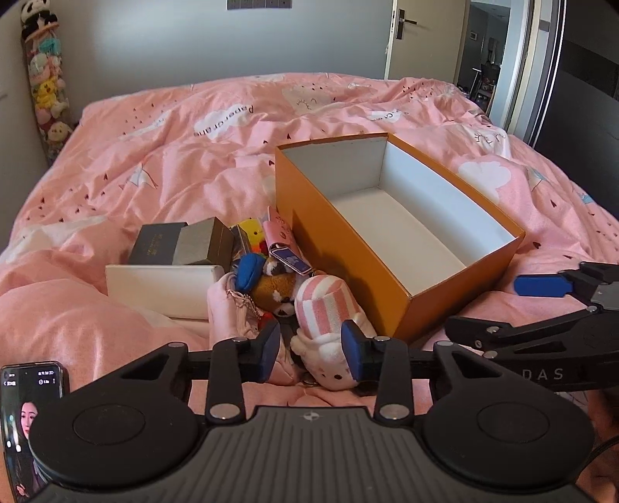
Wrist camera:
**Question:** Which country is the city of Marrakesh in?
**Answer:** Marrakesh is in Morocco.

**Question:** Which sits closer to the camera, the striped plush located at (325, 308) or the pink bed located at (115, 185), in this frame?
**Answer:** The striped plush.

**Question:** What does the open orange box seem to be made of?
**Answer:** It seems to be made of cardboard.

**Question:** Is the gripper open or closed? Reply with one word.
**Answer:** Open

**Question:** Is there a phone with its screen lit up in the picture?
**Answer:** Yes, there is a phone with a lit screen at the lower left.

